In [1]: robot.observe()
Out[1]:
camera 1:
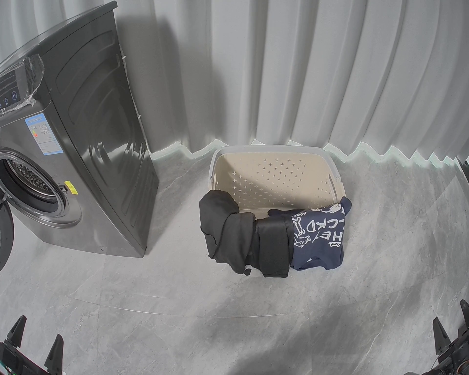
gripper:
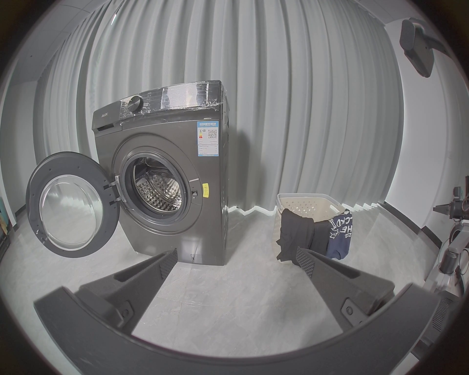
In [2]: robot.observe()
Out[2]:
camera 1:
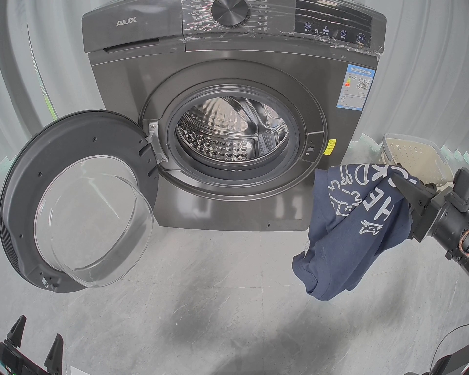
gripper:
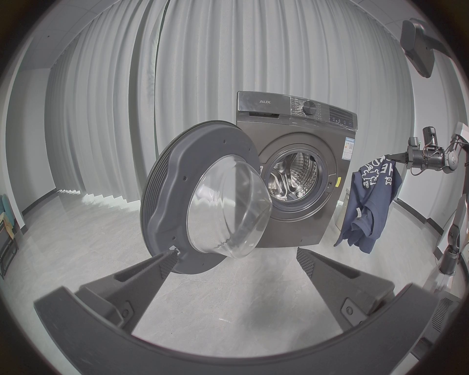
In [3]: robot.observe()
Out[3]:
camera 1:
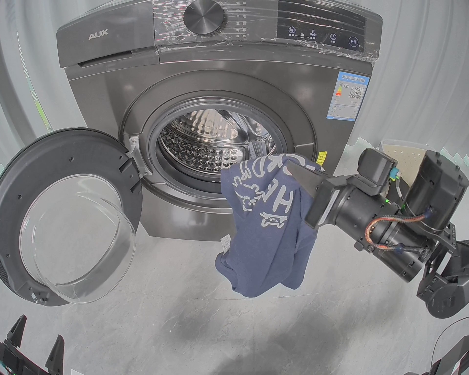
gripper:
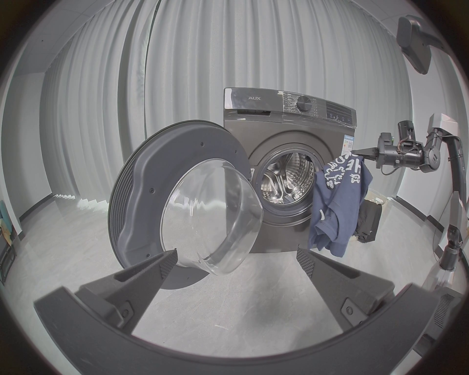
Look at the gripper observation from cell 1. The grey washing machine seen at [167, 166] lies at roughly 417 mm from the camera.
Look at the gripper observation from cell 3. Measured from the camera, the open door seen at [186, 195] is 218 mm away.
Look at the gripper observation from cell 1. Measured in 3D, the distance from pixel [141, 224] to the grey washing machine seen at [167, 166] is 366 mm.
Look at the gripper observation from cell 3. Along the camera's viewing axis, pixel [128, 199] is 163 mm out.
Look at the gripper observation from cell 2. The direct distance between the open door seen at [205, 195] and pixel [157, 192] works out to 94 mm.
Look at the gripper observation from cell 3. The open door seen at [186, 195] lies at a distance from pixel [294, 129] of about 449 mm.
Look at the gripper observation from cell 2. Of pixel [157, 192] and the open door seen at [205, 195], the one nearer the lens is pixel [157, 192].
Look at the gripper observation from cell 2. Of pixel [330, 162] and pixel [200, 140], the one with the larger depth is pixel [330, 162].
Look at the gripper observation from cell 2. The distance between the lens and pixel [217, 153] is 276 mm.
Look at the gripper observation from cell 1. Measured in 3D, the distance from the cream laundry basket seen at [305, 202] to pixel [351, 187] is 932 mm.
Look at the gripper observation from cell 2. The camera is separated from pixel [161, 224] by 202 mm.
